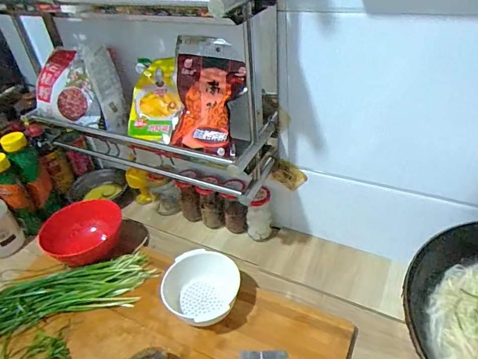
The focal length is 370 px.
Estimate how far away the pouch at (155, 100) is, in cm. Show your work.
Opposite edges: (166, 57), (152, 141)
Physical size ≈ 17.3 cm
Size in the image = √((166 - 152)² + (141 - 57)²) = 85 px
Distance from the camera = focal length × physical size / size in the image = 370 × 17.3 / 85 = 75.3 cm
